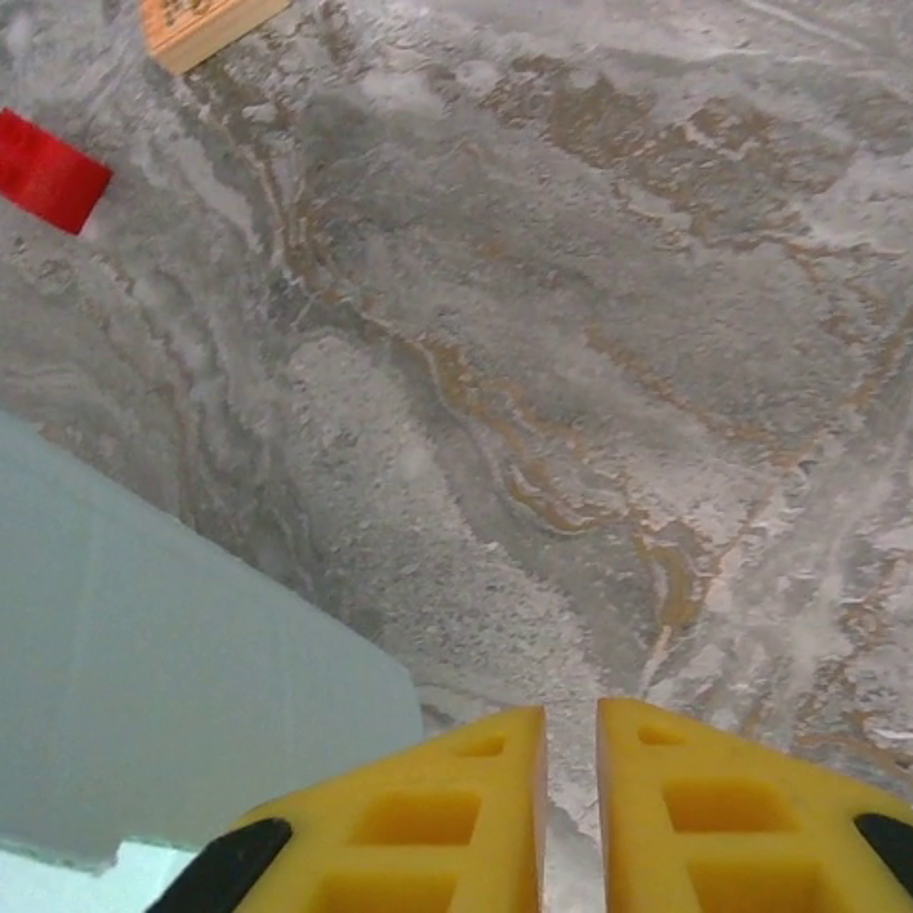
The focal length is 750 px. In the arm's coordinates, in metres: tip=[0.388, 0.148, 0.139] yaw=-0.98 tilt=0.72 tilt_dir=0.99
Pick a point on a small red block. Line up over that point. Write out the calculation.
Small red block: at (38, 172)
Spot straight below the gripper: (711, 669)
Offset right in the image ≈ -0.256 m
Offset up in the image ≈ 0.193 m
Image right, in the arm's axes = (cos(yaw), sin(yaw)) = (cos(-0.98), sin(-0.98)) = (0.557, -0.830)
Image up, in the arm's axes = (-sin(yaw), cos(yaw)) = (0.830, 0.557)
Move = offset right × image right + offset up × image up = -0.256 × (0.557, -0.830) + 0.193 × (0.830, 0.557) = (0.018, 0.320) m
Goal = tip + move = (0.388, 0.148) + (0.018, 0.320) = (0.406, 0.468) m
Distance to move = √(0.018² + 0.320²) = 0.321 m
Already lined up (within 0.02 m)? 0.321 ≥ 0.02, so no
